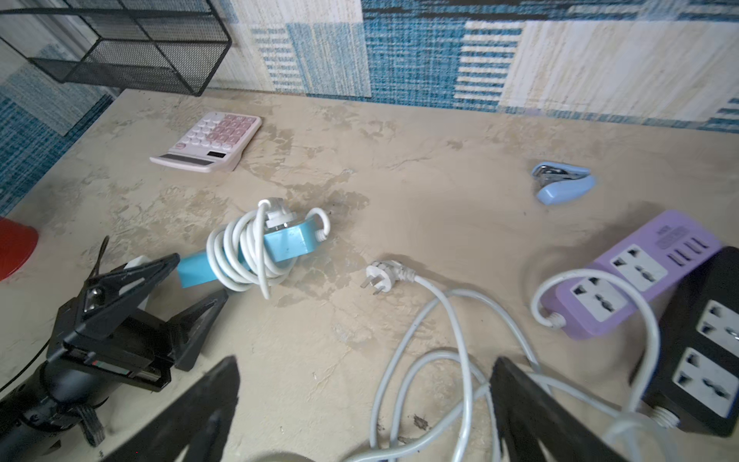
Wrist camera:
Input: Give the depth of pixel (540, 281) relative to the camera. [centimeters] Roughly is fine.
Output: Approximately 29cm.
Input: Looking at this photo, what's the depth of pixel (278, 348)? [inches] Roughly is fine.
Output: It's about 12in away.
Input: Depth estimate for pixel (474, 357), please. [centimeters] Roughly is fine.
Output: 26cm or so.
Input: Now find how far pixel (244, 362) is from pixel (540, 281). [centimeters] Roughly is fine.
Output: roughly 34cm
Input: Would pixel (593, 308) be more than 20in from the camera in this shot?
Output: no
